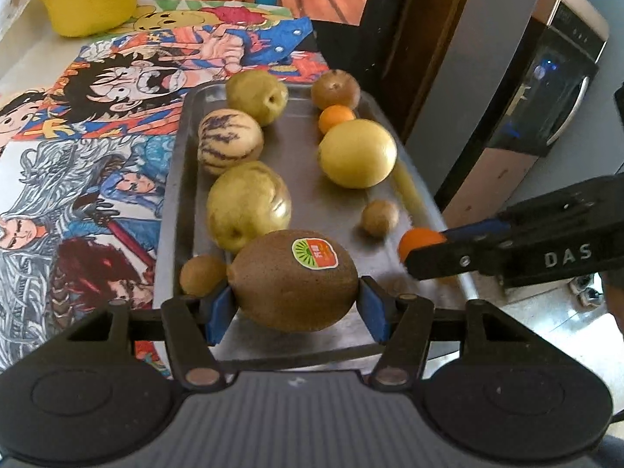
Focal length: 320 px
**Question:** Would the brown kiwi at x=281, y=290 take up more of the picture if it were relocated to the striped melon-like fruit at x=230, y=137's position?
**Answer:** No.

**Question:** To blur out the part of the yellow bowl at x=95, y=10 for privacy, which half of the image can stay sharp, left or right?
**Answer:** Right.

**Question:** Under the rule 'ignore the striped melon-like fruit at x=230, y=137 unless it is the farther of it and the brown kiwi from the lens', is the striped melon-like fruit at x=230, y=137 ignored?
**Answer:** No.

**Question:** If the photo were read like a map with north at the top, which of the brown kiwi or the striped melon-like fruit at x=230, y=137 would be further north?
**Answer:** The striped melon-like fruit.

